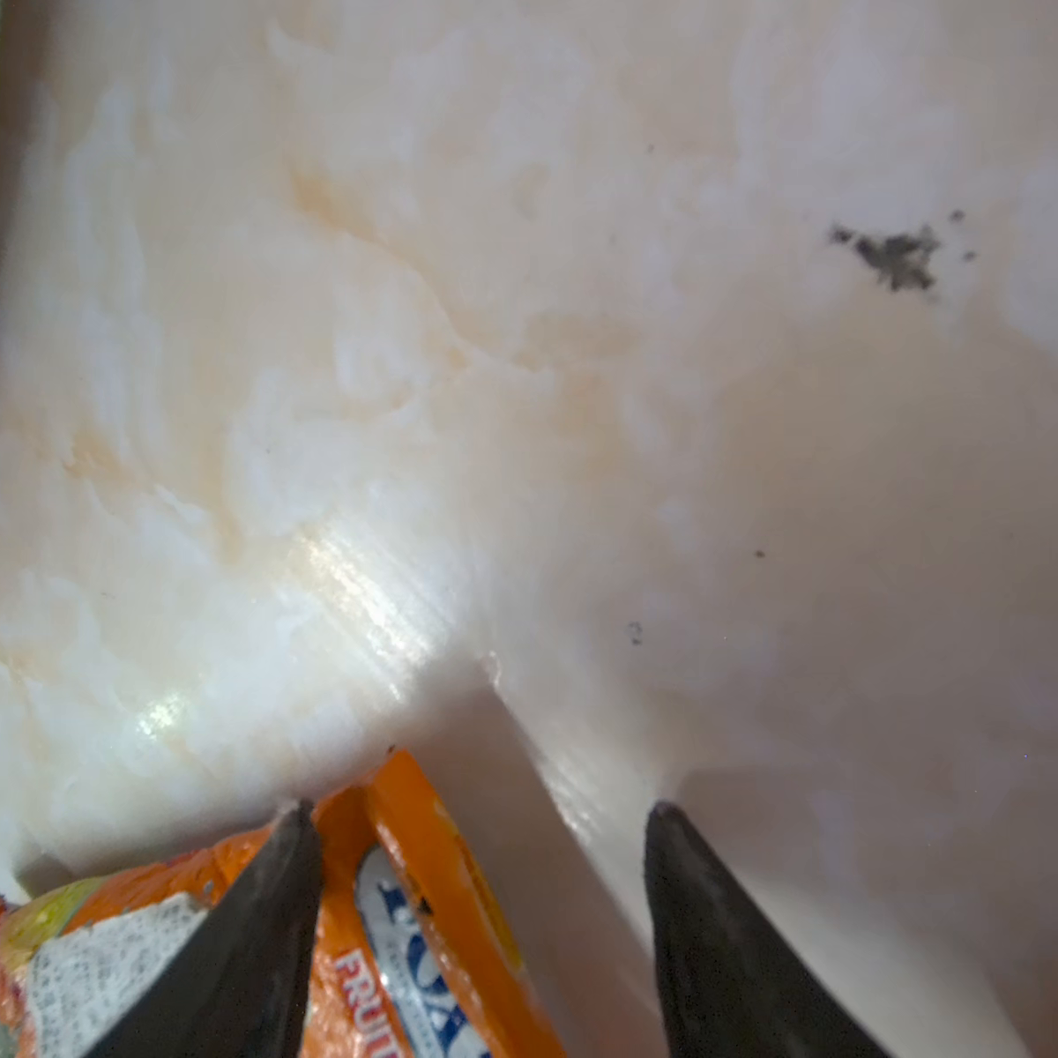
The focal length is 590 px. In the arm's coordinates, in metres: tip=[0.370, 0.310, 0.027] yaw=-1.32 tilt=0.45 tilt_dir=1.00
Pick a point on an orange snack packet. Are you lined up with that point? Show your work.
Orange snack packet: pixel (416, 986)
Spot straight below the gripper: (469, 840)
Offset right in the picture: about -0.006 m
Offset up in the picture: about -0.018 m
Picture right, in the arm's axes = (cos(yaw), sin(yaw)) = (cos(-1.32), sin(-1.32)) = (0.248, -0.969)
Picture up, in the arm's axes = (-sin(yaw), cos(yaw)) = (0.969, 0.248)
Move = offset right * picture right + offset up * picture up = -0.006 * (0.248, -0.969) + (-0.018) * (0.969, 0.248) = (-0.019, 0.001) m
Target = tip + move = (0.370, 0.310) + (-0.019, 0.001) = (0.351, 0.311) m
Distance to move = sqrt((-0.019)^2 + 0.001^2) = 0.019 m
Lined up (within 0.02 m)? 0.019 < 0.02, so yes
